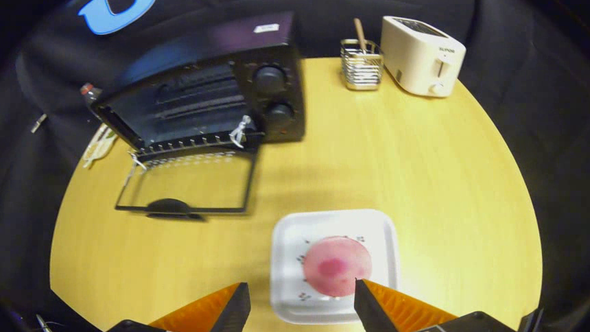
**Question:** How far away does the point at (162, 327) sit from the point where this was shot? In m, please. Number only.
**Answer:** 0.064

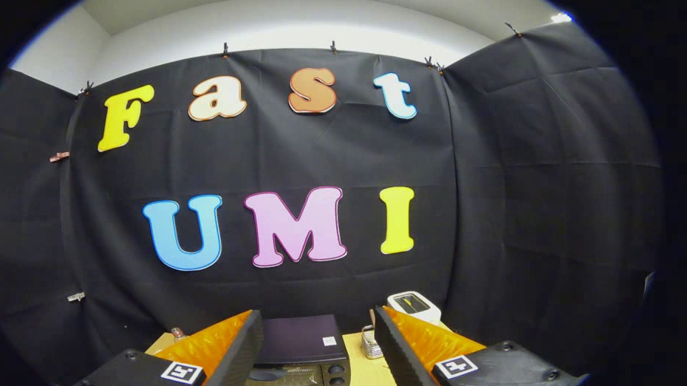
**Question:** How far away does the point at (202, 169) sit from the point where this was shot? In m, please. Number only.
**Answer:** 0.686

